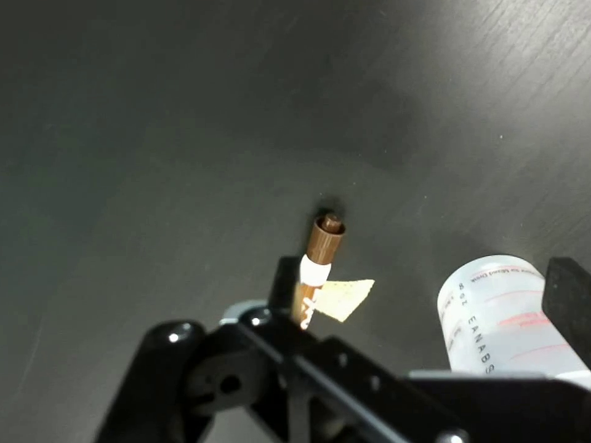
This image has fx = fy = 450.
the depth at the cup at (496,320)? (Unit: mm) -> ~221 mm
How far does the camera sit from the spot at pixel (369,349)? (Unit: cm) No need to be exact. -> ~31 cm
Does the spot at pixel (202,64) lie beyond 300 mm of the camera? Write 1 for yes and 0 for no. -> 0
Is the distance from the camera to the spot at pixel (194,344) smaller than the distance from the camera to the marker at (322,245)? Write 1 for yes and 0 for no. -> 1
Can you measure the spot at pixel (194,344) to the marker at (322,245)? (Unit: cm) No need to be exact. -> ~15 cm
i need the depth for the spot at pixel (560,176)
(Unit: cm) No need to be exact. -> ~24 cm
